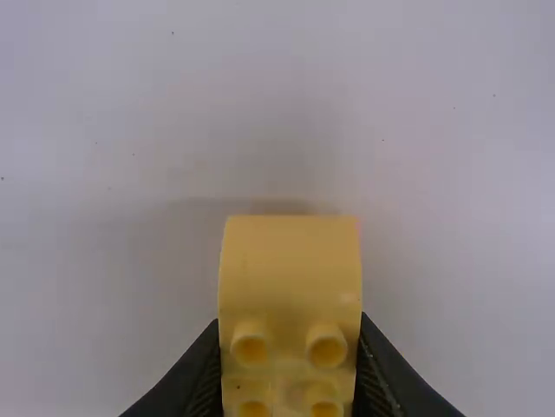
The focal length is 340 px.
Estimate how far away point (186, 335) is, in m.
0.11
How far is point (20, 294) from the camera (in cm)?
10.7
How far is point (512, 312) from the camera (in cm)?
11.2
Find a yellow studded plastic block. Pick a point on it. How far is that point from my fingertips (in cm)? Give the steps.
Where the fingertips would meet: pixel (286, 334), depth ≈ 9.5 cm
Yellow studded plastic block: pixel (290, 290), depth ≈ 7.4 cm
Forward = object depth − fingertip depth = 7.4 − 9.5 = -2.1 cm
Right of the fingertips ≈ 0.1 cm
Down from the fingertips ≈ -1.7 cm
Distance = √(forward² + right² + down²) = √((-2.1)² + 0.1² + (-1.7)²) = 2.7 cm
